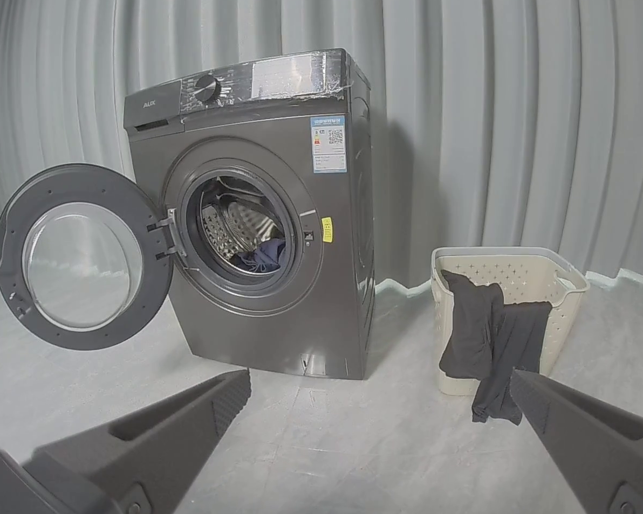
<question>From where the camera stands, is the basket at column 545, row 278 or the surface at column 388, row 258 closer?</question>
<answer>The basket at column 545, row 278</answer>
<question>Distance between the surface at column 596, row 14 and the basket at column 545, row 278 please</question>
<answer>111.3 centimeters</answer>
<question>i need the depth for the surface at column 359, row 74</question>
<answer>57.8 centimeters</answer>
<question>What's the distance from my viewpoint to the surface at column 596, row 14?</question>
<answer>50.3 centimeters</answer>
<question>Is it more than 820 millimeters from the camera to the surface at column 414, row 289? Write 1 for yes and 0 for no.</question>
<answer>1</answer>
